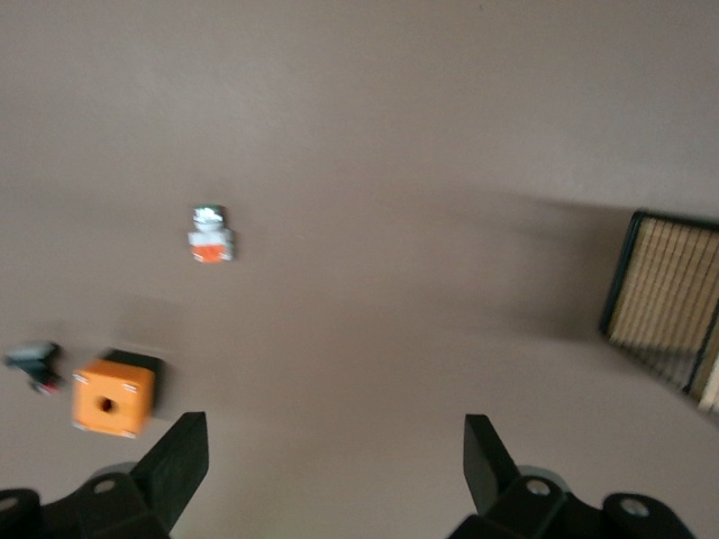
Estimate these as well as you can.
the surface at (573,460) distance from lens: 23.5 inches
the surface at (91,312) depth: 21.4 inches
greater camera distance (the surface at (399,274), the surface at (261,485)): The surface at (261,485)
